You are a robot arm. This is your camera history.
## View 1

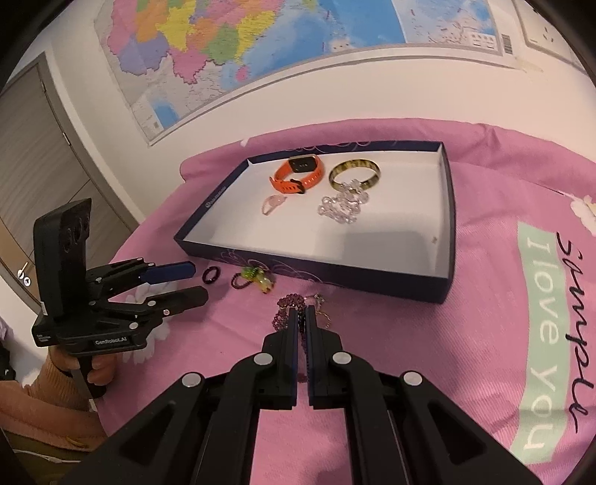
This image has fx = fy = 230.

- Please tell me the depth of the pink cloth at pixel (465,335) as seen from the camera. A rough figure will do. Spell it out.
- eleven centimetres
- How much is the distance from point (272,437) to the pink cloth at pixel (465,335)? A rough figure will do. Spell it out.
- fourteen centimetres
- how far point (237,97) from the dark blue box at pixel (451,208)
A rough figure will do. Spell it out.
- forty-one centimetres
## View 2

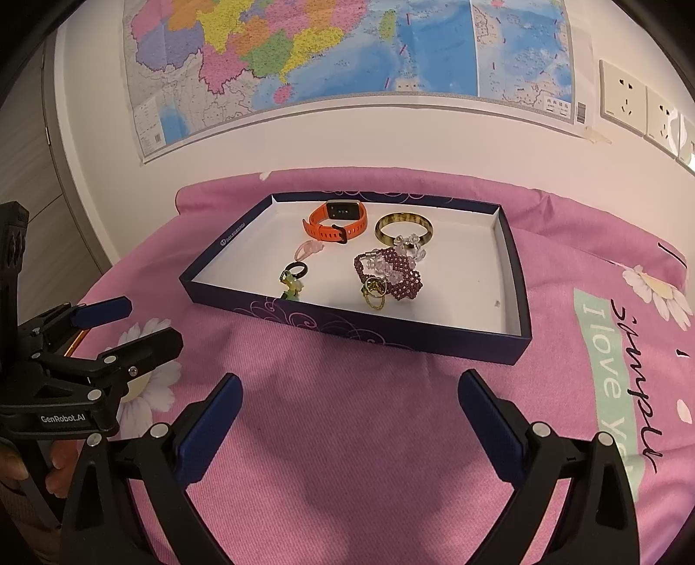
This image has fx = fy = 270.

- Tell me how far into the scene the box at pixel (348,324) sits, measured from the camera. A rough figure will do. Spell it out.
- eighteen centimetres
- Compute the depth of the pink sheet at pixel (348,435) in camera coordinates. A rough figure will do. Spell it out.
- fourteen centimetres
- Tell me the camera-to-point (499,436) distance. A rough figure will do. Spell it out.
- seven centimetres
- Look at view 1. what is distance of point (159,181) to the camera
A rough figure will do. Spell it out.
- seventy-five centimetres
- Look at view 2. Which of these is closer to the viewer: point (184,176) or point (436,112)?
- point (436,112)
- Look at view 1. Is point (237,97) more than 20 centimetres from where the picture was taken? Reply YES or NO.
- YES
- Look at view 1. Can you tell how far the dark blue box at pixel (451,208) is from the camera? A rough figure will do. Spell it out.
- fifteen centimetres
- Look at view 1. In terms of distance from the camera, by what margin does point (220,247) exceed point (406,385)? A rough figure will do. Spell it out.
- fifteen centimetres
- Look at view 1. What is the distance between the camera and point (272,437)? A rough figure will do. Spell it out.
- eleven centimetres
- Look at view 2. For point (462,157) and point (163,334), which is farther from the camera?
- point (462,157)
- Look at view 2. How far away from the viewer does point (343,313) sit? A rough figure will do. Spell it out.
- seventeen centimetres
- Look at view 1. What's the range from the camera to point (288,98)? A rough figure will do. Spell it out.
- thirty-two centimetres
